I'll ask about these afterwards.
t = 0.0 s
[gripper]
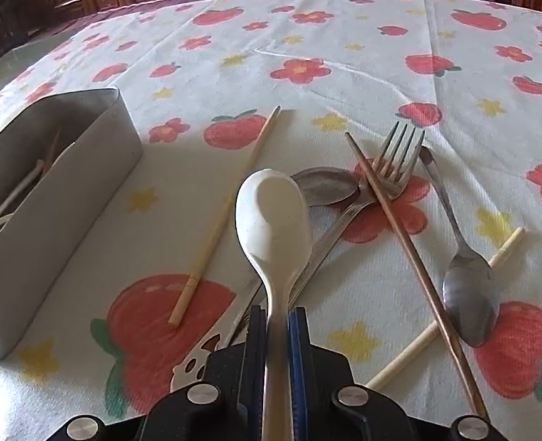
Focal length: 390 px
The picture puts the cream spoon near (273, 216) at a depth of 0.141 m.
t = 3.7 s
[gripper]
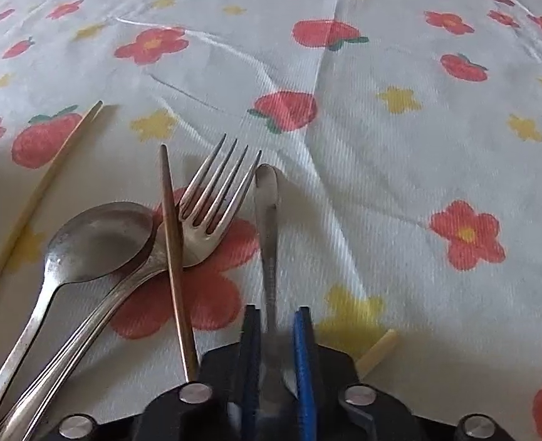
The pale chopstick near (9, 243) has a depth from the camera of 0.153 m.
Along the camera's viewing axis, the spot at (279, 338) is 0.124 m out.
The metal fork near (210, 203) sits 0.159 m from the camera.
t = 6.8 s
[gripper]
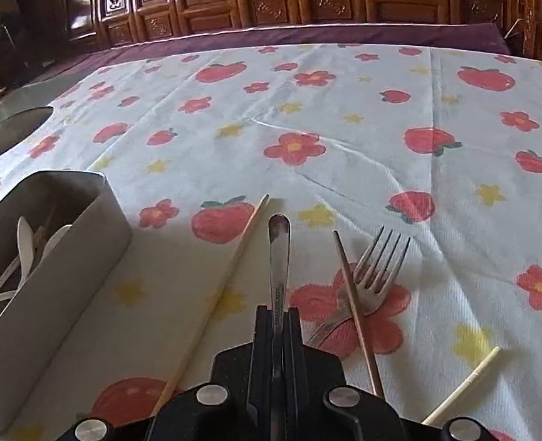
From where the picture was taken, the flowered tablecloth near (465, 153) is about 0.305 m away.
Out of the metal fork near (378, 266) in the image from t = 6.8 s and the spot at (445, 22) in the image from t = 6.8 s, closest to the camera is the metal fork near (378, 266) in the image from t = 6.8 s.
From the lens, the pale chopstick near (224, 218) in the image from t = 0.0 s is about 0.223 m away.
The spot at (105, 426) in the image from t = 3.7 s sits 0.069 m from the camera.
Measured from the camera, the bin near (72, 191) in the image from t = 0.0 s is 0.219 m away.
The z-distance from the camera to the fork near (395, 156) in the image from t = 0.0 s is 0.240 m.
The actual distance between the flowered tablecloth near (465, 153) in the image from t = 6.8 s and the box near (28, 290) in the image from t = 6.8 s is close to 0.349 m.
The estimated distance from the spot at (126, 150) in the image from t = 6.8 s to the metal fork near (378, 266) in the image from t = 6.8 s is 0.311 m.
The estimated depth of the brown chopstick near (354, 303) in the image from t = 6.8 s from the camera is 0.209 m.
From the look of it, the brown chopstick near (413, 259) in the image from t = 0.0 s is 0.182 m from the camera.
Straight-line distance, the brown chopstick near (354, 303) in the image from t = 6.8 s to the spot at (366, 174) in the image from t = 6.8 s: 0.131 m.
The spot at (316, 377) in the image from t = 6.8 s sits 0.089 m from the camera.
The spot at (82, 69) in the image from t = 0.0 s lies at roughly 0.486 m from the camera.
